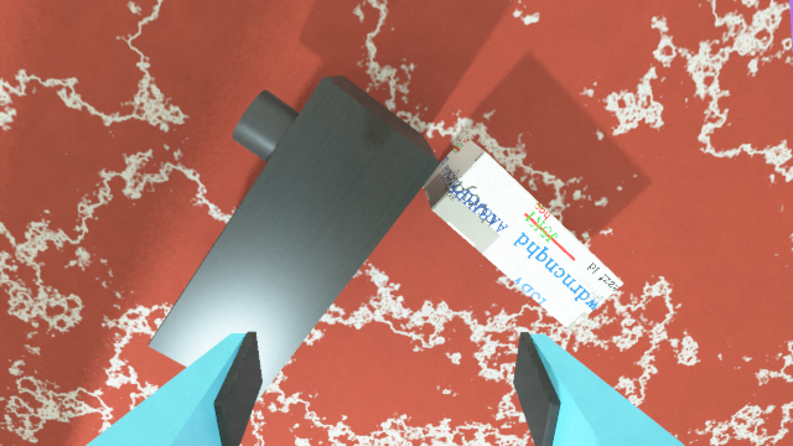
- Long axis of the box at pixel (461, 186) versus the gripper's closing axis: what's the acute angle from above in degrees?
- 41°.
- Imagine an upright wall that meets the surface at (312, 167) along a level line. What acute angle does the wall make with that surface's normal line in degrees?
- 0°.
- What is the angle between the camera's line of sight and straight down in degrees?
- 19°.
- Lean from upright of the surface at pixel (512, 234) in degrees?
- 90°.
